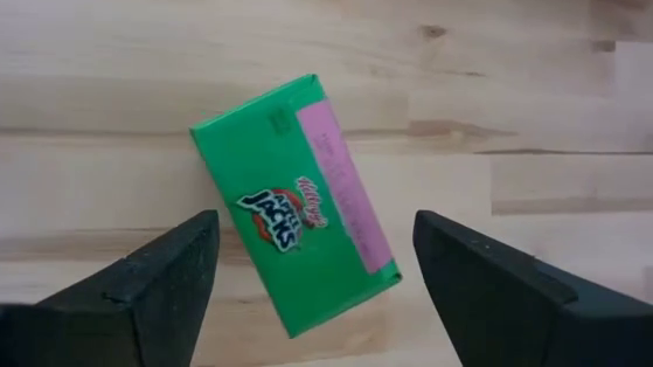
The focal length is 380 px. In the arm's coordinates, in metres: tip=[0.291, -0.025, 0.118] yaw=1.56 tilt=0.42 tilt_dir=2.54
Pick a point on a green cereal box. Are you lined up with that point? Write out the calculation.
Green cereal box: pixel (271, 145)
Where the gripper would land: (315, 224)
Gap right in the picture ≈ -0.012 m
Gap up in the picture ≈ 0.024 m
Picture right, in the arm's axes = (cos(yaw), sin(yaw)) = (cos(1.56), sin(1.56)) = (0.011, 1.000)
Picture up, in the arm's axes = (-sin(yaw), cos(yaw)) = (-1.000, 0.011)
Move = gap right · picture right + gap up · picture up = -0.012 · (0.011, 1.000) + 0.024 · (-1.000, 0.011) = (-0.024, -0.012) m
Goal = tip + move = (0.291, -0.025) + (-0.024, -0.012) = (0.267, -0.037) m
Length of the move = √((-0.024)² + (-0.012)²) = 0.027 m
Lined up (within 0.02 m)? 0.027 ≥ 0.02, so no
